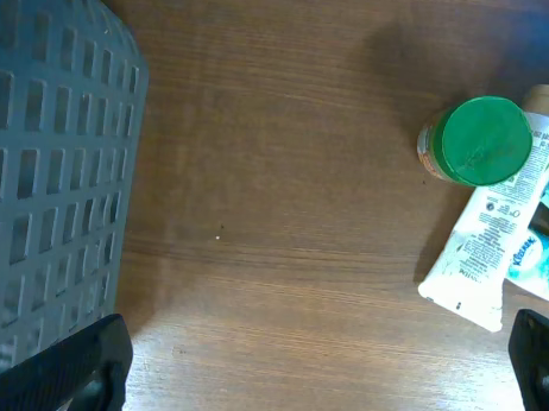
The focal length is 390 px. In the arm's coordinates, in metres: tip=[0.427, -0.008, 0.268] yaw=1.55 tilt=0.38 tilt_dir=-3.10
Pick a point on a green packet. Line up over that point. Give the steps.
Green packet: pixel (548, 261)
Going straight down, the gripper lands at: (329, 212)
Error right in the image ≈ 0.193 m
Error up in the image ≈ -0.038 m
Image right, in the arm's axes = (cos(yaw), sin(yaw)) = (cos(1.55), sin(1.55)) = (0.021, 1.000)
Image up, in the arm's axes = (-sin(yaw), cos(yaw)) = (-1.000, 0.021)
Move = error right × image right + error up × image up = 0.193 × (0.021, 1.000) + (-0.038) × (-1.000, 0.021) = (0.042, 0.192) m
Target = tip + move = (0.427, -0.008) + (0.042, 0.192) = (0.469, 0.184) m
Distance to move = √(0.042² + 0.192²) = 0.197 m
Already lined up (within 0.02 m)? 0.197 ≥ 0.02, so no
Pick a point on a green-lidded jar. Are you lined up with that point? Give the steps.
Green-lidded jar: pixel (477, 138)
Going straight down, the gripper lands at: (329, 212)
Error right in the image ≈ 0.106 m
Error up in the image ≈ 0.064 m
Image right, in the arm's axes = (cos(yaw), sin(yaw)) = (cos(1.55), sin(1.55)) = (0.021, 1.000)
Image up, in the arm's axes = (-sin(yaw), cos(yaw)) = (-1.000, 0.021)
Move = error right × image right + error up × image up = 0.106 × (0.021, 1.000) + 0.064 × (-1.000, 0.021) = (-0.062, 0.107) m
Target = tip + move = (0.427, -0.008) + (-0.062, 0.107) = (0.365, 0.099) m
Distance to move = √((-0.062)² + 0.107²) = 0.124 m
Lined up (within 0.02 m)? 0.124 ≥ 0.02, so no
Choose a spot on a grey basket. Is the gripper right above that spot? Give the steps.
Grey basket: pixel (45, 68)
Going straight down, the gripper lands at: (329, 212)
Error right in the image ≈ -0.151 m
Error up in the image ≈ 0.092 m
Image right, in the arm's axes = (cos(yaw), sin(yaw)) = (cos(1.55), sin(1.55)) = (0.021, 1.000)
Image up, in the arm's axes = (-sin(yaw), cos(yaw)) = (-1.000, 0.021)
Move = error right × image right + error up × image up = -0.151 × (0.021, 1.000) + 0.092 × (-1.000, 0.021) = (-0.095, -0.149) m
Target = tip + move = (0.427, -0.008) + (-0.095, -0.149) = (0.332, -0.157) m
Distance to move = √((-0.095)² + (-0.149)²) = 0.177 m
Lined up (within 0.02 m)? 0.177 ≥ 0.02, so no
